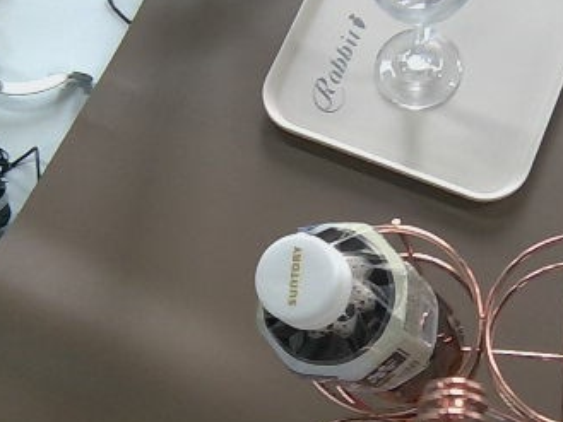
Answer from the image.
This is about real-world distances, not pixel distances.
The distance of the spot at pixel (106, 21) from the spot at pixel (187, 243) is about 30.0 centimetres.
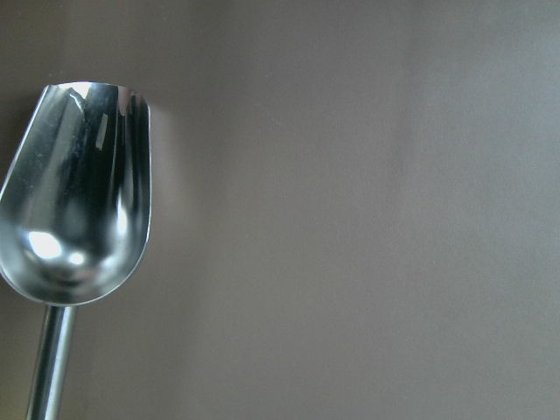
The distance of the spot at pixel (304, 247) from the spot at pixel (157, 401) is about 16.4 centimetres.
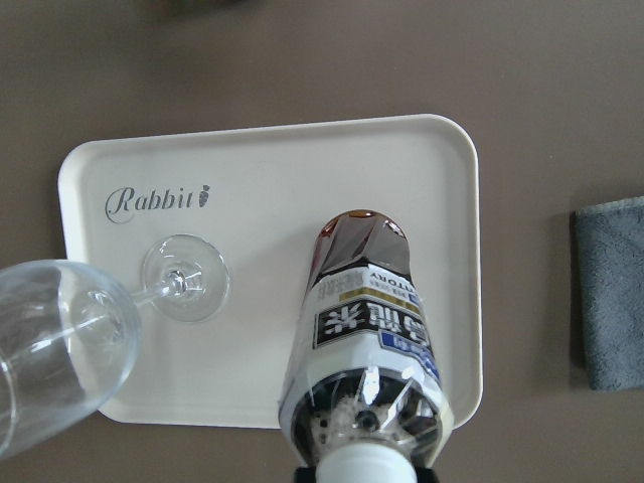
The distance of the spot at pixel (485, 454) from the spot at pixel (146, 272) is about 28.8 centimetres.
